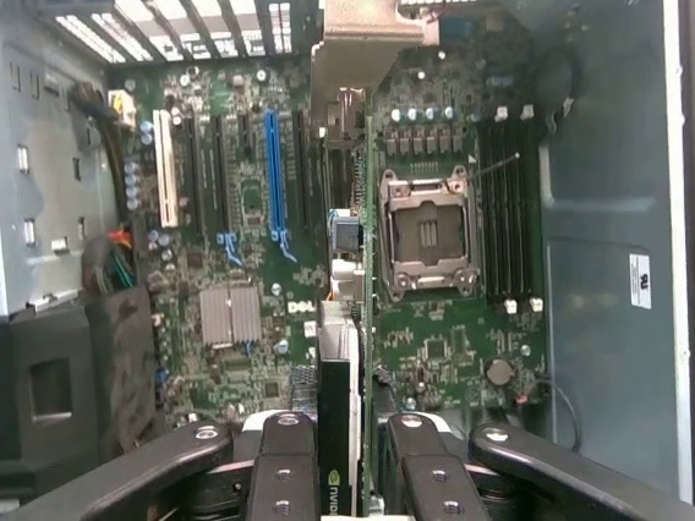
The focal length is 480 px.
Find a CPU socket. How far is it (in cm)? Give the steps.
Pixel: (426, 214)
Edge pixels: (425, 179), (431, 288)
Size in pixels = √((431 − 425)² + (288 − 179)²) = 109 px
Real size ≈ 8.5 cm
Depth = focal length × real size ÷ size in pixels = 480 × 8.5 ÷ 109 = 37.4 cm
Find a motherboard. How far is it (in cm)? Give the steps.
Pixel: (239, 187)
Edge pixels: (141, 251), (537, 204)
Size in pixels = √((537 − 141)² + (251 − 204)²) = 399 px
Real size ≈ 30.9 cm
Depth = focal length × real size ÷ size in pixels = 480 × 30.9 ÷ 399 = 37.2 cm
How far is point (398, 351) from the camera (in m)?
0.381
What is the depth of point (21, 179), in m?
0.246
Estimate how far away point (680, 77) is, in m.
0.229
